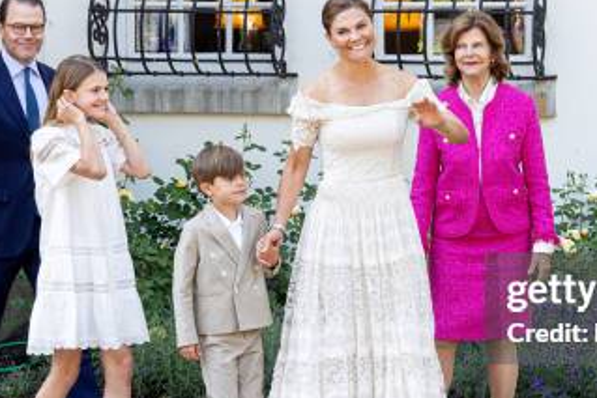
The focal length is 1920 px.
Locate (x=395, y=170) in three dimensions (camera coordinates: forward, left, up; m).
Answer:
(6.92, -0.35, 0.10)

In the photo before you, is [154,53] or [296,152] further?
[154,53]

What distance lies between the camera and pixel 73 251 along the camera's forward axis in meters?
7.06

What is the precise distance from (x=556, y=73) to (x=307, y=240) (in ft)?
12.3

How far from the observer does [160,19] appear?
1099 centimetres

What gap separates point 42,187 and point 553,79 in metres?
3.99

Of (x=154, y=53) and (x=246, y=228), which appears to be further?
(x=154, y=53)

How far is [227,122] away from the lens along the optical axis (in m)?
10.6

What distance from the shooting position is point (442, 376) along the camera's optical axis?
7095 millimetres

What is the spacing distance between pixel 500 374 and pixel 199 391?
6.46 ft

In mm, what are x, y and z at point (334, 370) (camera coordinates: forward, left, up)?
(6823, -126, -611)

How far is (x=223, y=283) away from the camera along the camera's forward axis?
22.7ft

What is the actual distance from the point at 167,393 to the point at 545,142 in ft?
8.39

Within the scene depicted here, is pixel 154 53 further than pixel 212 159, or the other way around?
pixel 154 53

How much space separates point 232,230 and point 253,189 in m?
3.52

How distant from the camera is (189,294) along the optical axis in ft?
22.7

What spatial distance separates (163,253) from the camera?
32.9 feet

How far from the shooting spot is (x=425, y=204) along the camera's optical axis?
758 cm

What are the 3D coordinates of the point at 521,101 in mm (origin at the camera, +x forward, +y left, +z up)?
(7579, -882, 386)

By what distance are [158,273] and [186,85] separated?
1247mm

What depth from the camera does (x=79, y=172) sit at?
6.99 m
